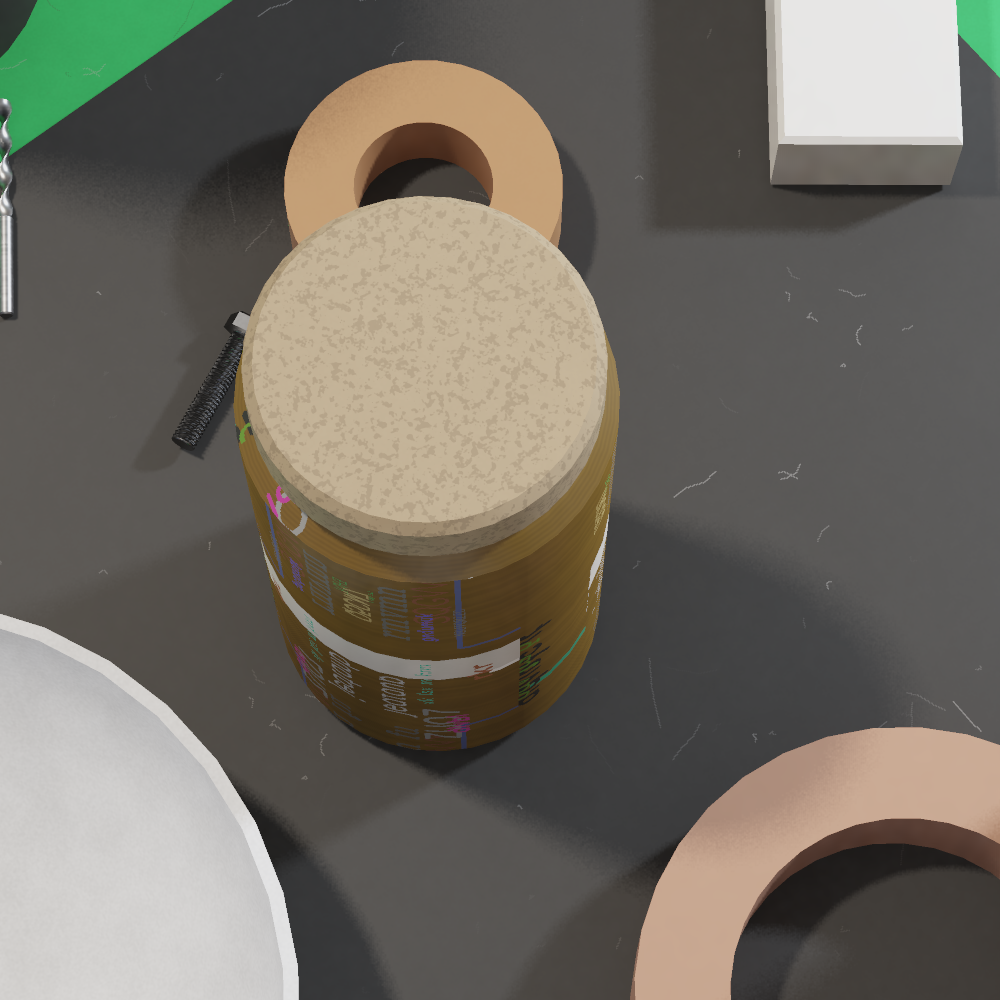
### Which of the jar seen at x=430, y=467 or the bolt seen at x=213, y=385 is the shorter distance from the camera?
The jar.

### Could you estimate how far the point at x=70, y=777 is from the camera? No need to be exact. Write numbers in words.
Sixty-six centimetres.

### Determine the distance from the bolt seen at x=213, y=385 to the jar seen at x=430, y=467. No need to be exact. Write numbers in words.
Seventeen centimetres.

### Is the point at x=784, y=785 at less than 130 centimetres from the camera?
Yes.

